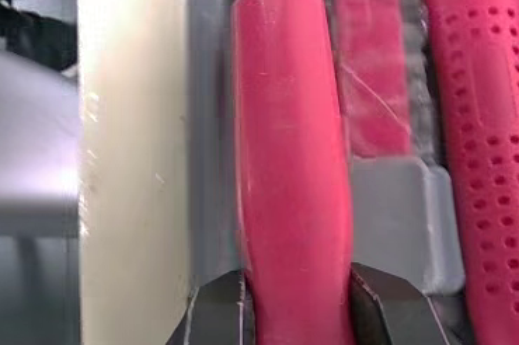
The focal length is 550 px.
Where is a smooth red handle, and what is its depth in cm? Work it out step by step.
Location: (292, 185)
Edge pixels: (237, 191), (349, 184)
Apparent size = √((349 − 237)² + (191 − 184)²) = 112 px
Physical size ≈ 1.9 cm
Distance from the camera = focal length × physical size / apparent size = 550 × 1.9 / 112 = 9.3 cm
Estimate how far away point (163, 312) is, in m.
0.134
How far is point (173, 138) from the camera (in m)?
0.142
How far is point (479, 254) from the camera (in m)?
0.116
